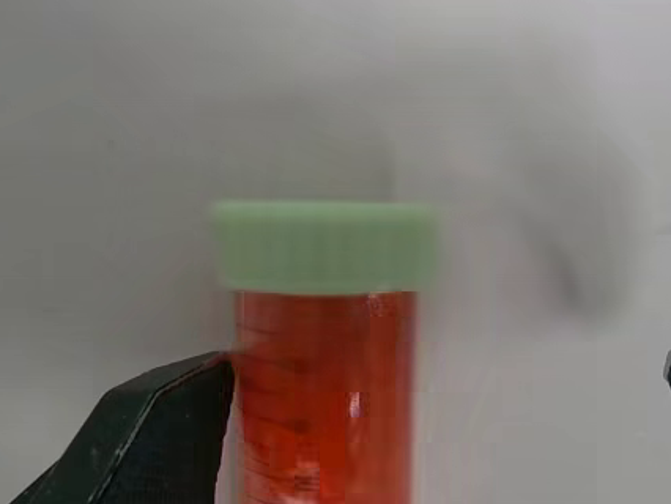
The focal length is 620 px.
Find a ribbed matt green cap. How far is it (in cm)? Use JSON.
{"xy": [281, 246], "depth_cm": 8.9}
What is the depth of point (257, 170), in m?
0.10
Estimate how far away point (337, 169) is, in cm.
10.6
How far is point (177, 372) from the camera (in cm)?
8.2
